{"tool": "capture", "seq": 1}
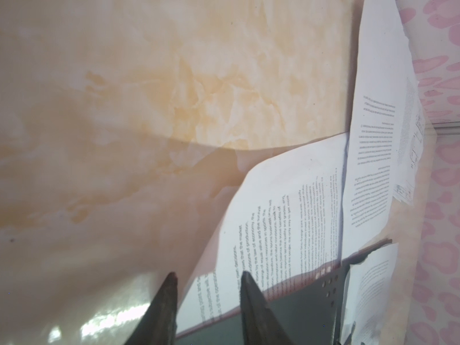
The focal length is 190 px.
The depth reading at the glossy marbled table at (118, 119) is 82 millimetres.
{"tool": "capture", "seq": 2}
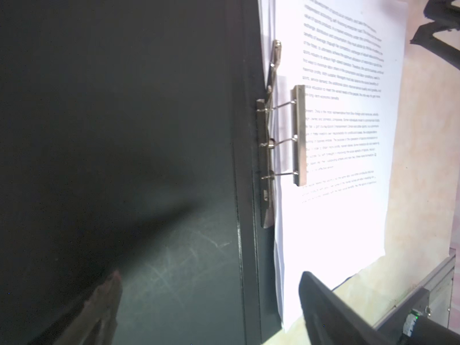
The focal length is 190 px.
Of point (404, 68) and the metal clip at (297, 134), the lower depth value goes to the metal clip at (297, 134).
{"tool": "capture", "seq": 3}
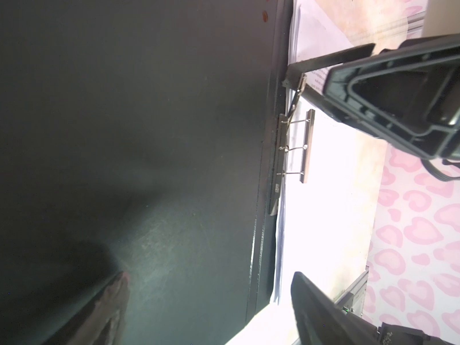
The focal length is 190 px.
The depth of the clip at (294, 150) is 204 millimetres.
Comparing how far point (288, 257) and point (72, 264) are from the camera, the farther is point (288, 257).
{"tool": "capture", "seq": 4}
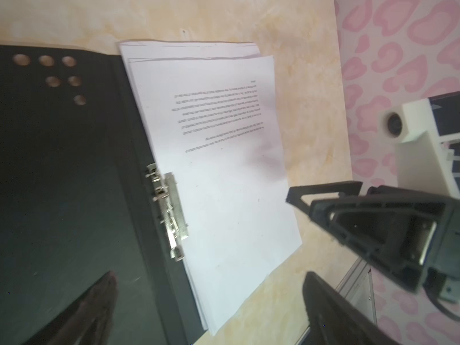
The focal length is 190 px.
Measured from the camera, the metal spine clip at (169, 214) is 203 millimetres away.
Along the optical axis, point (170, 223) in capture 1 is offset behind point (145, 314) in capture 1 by 39 millimetres.
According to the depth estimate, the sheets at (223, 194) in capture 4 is 254 millimetres from the camera.
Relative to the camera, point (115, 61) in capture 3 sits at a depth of 88 millimetres.
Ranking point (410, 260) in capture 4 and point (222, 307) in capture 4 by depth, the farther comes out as point (222, 307) in capture 4.
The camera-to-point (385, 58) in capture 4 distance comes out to 509 millimetres.
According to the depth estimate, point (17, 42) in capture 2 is 72 millimetres from the camera.
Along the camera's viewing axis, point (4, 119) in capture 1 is 58 millimetres out.
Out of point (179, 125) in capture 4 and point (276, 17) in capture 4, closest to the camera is point (179, 125) in capture 4.
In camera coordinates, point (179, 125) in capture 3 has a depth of 116 millimetres.
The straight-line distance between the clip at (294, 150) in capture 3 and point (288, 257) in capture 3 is 125 millimetres.
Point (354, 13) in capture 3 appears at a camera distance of 314 millimetres.
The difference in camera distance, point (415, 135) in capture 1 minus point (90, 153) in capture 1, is 397 millimetres.
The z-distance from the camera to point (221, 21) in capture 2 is 125 millimetres.
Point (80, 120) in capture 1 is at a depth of 73 millimetres.
